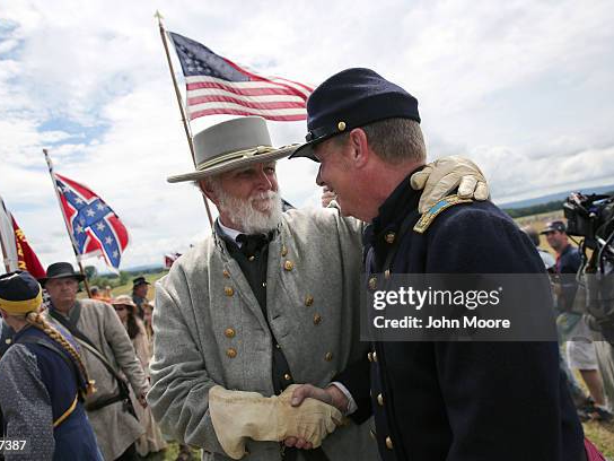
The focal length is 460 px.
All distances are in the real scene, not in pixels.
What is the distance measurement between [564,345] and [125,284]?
56.6 meters

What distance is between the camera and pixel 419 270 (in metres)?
1.57

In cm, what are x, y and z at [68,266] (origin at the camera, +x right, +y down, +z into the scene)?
(-293, 44, 565)

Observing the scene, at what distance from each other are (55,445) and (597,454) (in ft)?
11.3

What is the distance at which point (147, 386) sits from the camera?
549 centimetres

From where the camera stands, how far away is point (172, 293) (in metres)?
2.62

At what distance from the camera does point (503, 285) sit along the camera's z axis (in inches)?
54.6

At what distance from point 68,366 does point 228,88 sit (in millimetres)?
3148

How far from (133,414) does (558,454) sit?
504 cm

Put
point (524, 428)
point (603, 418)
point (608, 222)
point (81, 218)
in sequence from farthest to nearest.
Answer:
point (81, 218) → point (603, 418) → point (608, 222) → point (524, 428)

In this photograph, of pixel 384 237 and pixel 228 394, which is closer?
pixel 384 237

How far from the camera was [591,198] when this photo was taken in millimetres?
4693

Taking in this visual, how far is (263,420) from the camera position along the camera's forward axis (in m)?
2.17

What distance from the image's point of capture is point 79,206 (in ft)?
27.9

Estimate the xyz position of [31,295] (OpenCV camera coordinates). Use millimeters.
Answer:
(-2173, 511, 3616)

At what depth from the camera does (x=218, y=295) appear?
8.33 ft

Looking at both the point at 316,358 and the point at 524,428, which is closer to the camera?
the point at 524,428

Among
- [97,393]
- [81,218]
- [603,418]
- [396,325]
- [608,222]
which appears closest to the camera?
[396,325]

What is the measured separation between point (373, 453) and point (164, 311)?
4.47 ft

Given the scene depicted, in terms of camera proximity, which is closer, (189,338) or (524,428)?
(524,428)

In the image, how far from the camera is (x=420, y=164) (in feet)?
6.00

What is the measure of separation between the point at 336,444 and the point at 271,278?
92 centimetres

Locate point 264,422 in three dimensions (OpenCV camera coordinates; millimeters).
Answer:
(-198, 894, 2168)
